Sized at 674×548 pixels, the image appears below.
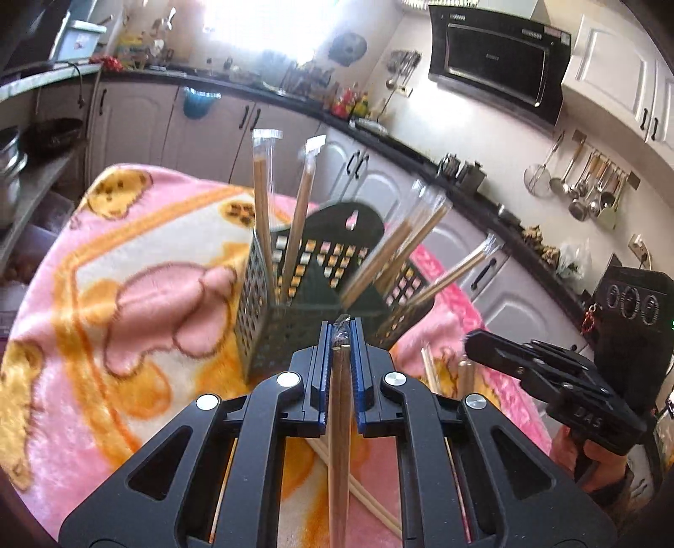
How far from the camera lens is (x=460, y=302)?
21.20 inches

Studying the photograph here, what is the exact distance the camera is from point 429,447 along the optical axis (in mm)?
49

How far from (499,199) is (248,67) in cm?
174.2

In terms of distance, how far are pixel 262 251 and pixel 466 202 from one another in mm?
772

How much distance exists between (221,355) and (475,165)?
134.9 cm

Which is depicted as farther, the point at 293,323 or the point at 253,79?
the point at 253,79

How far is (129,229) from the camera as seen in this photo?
0.913 ft

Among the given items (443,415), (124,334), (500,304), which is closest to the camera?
(443,415)

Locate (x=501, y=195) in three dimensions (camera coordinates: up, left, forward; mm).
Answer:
(382, -859, 1121)

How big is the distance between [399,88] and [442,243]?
140.4 centimetres

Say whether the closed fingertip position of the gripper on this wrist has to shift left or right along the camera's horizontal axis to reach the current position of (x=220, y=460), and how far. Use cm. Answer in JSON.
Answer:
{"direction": "left", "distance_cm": 3.3}

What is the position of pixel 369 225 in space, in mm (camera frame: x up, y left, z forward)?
(42, -32, 249)

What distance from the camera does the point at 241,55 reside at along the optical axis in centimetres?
118.4

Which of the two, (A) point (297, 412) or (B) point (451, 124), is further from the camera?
(B) point (451, 124)

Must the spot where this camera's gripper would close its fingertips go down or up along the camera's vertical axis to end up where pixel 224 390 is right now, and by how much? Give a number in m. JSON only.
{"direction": "down", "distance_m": 0.075}

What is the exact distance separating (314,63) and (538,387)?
204.9cm

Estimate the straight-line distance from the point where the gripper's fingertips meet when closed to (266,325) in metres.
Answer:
0.064

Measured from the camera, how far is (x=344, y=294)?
197mm

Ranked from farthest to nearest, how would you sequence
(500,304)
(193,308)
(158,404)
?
1. (500,304)
2. (193,308)
3. (158,404)

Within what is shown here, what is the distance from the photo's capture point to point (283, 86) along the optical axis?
57.67 inches

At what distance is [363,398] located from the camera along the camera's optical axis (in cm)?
7.2

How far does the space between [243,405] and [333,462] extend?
69mm

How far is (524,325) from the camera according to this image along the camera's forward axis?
0.631 meters

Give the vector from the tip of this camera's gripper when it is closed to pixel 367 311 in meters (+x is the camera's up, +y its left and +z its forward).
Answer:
(-0.002, -0.027, 0.094)

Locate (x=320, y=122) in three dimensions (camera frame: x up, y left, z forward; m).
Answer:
(0.841, 0.092, 1.324)

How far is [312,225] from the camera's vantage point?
0.726ft
